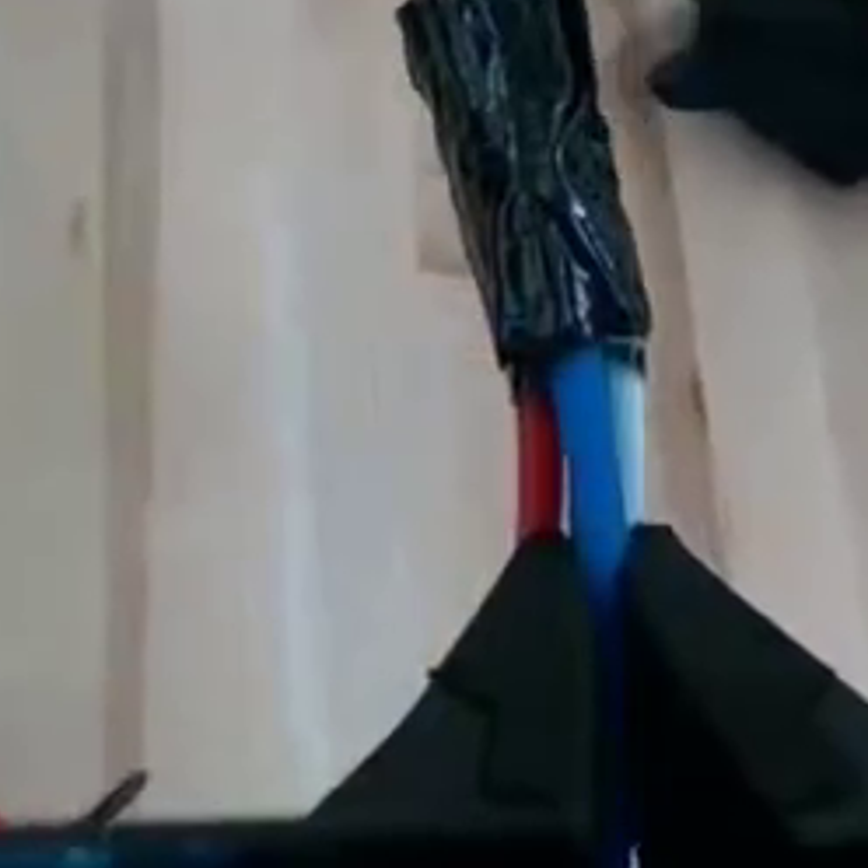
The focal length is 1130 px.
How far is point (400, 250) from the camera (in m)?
0.332
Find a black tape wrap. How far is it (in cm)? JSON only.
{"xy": [491, 22], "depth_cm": 11.0}
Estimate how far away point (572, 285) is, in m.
0.103
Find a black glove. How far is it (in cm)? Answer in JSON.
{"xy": [796, 64], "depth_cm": 35.1}
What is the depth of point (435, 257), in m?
0.336
